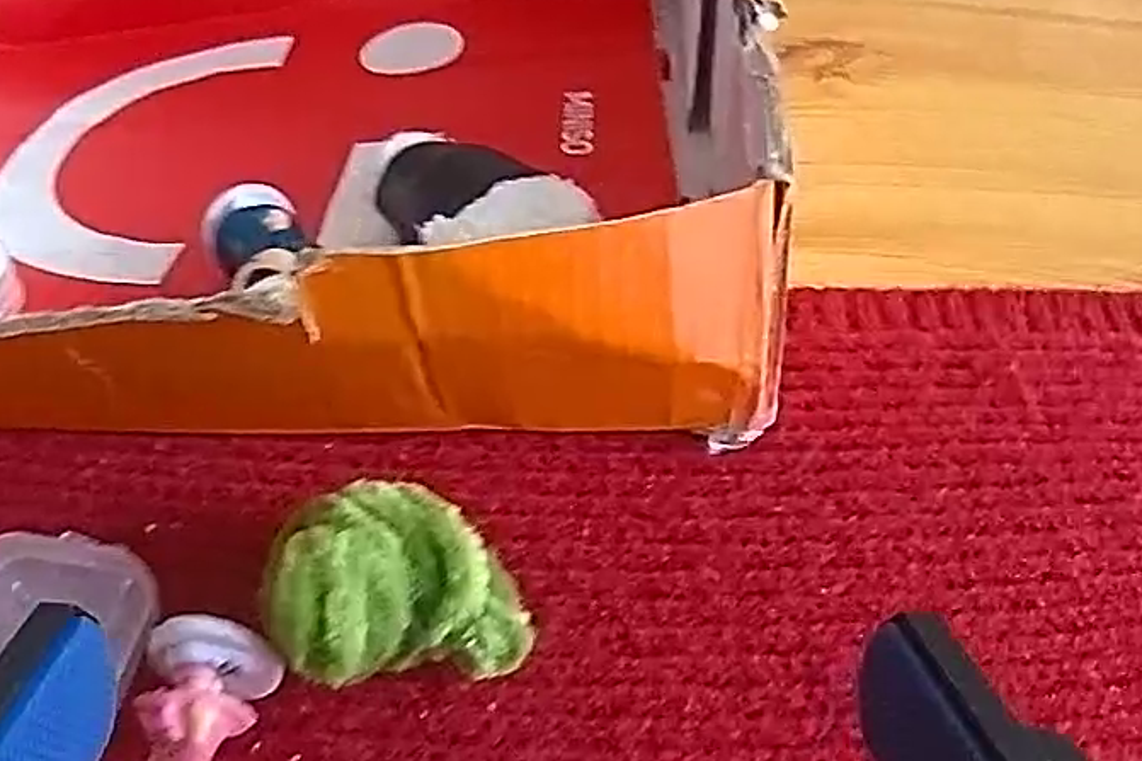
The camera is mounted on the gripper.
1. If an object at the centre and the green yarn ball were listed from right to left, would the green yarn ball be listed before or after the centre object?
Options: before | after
after
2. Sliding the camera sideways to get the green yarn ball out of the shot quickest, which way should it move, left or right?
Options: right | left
right
